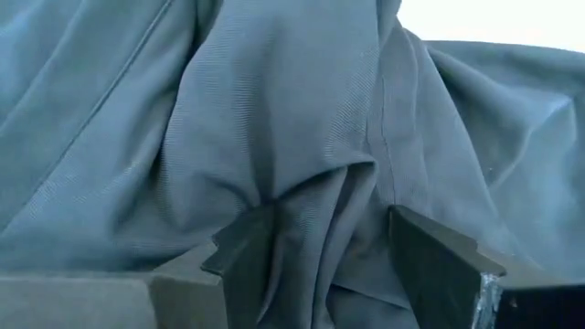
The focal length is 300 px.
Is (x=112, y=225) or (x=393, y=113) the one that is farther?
(x=393, y=113)

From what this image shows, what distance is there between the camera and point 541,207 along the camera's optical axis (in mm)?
124

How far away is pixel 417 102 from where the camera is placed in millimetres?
113

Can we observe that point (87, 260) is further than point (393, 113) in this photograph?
No

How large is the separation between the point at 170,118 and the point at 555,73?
164mm

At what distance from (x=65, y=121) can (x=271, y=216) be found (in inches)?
2.70

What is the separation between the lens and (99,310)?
3.6 centimetres

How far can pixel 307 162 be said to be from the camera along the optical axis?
0.301 feet

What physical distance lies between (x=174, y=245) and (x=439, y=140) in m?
0.101

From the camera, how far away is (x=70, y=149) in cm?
8.5

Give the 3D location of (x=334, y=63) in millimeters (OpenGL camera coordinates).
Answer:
(12, 31, -88)

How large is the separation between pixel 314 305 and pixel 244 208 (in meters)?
0.039

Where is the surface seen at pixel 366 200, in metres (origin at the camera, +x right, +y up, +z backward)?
(0.023, -0.011, -0.097)

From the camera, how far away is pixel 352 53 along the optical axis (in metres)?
0.088

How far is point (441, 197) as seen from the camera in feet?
0.356

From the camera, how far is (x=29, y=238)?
3.23 inches

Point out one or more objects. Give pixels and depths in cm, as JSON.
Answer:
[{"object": "cloth", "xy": [320, 210], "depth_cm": 9.3}]

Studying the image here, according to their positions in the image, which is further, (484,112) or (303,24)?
(484,112)
